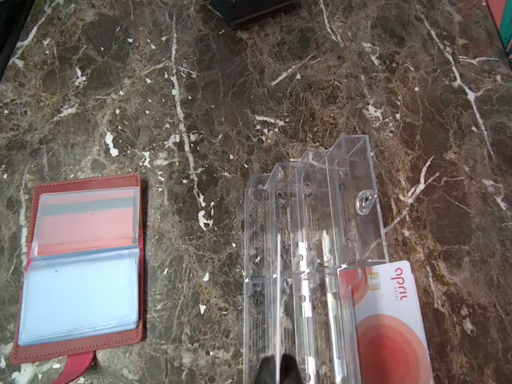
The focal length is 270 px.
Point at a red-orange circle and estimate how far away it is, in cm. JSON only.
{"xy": [394, 366], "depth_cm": 17.2}
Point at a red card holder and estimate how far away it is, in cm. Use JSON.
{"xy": [34, 353], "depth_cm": 22.5}
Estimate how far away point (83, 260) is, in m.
0.25
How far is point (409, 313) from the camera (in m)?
0.17
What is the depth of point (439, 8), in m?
0.45
